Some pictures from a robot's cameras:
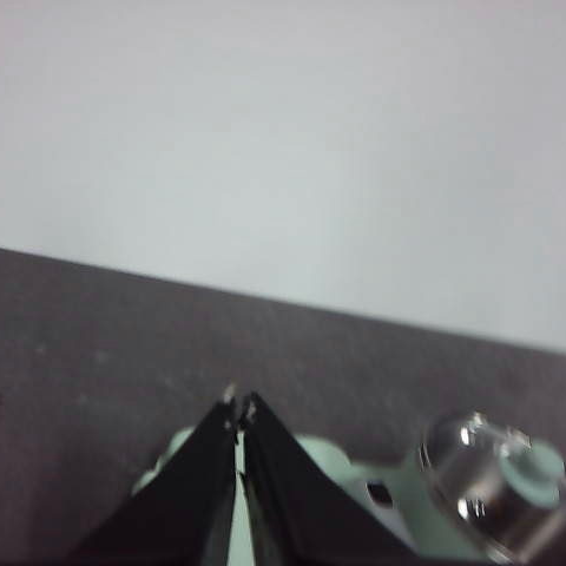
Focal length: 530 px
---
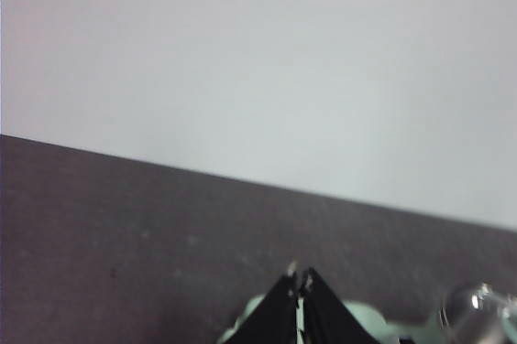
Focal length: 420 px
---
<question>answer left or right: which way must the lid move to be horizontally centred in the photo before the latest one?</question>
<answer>left</answer>
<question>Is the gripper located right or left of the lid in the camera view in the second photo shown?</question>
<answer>left</answer>
